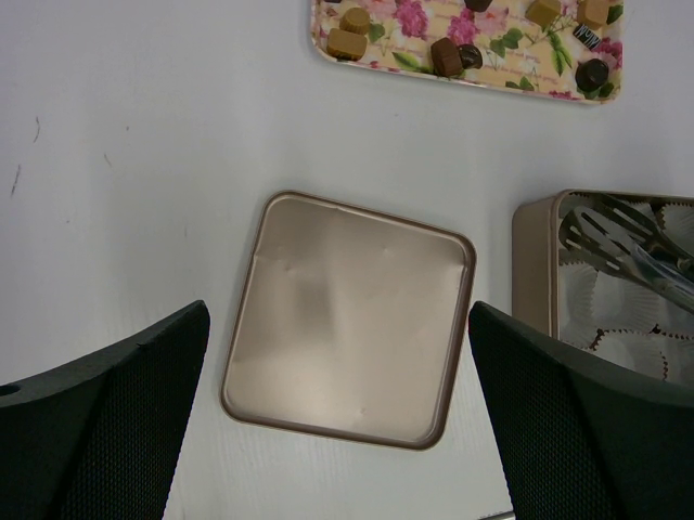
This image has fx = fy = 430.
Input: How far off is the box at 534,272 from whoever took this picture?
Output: 354 millimetres
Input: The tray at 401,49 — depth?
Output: 372 millimetres
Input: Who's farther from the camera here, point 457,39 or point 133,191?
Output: point 457,39
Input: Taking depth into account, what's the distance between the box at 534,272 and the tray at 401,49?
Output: 225 millimetres
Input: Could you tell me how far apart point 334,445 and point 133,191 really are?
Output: 258 millimetres
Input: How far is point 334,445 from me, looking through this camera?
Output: 347 millimetres
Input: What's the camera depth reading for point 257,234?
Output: 341 millimetres
